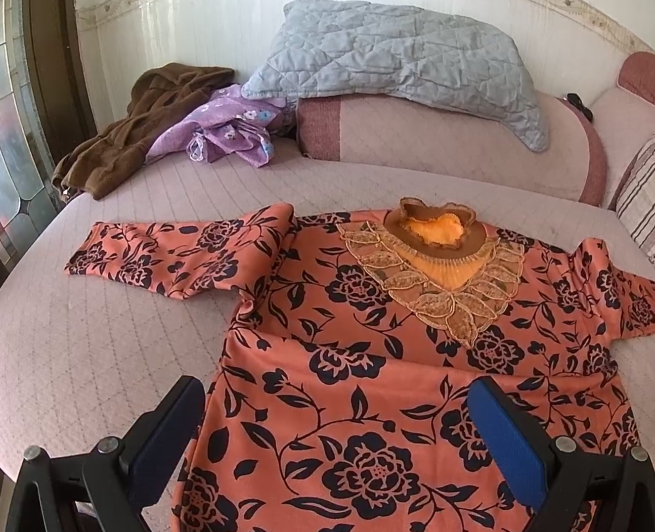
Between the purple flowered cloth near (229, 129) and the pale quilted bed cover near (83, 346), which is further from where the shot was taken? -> the purple flowered cloth
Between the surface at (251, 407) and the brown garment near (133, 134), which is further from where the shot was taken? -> the brown garment near (133, 134)
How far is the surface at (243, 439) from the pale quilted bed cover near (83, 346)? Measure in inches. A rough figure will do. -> 9 in
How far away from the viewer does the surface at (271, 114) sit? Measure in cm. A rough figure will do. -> 56 cm
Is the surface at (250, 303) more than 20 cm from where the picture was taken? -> yes
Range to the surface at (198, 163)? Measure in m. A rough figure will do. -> 0.58 m
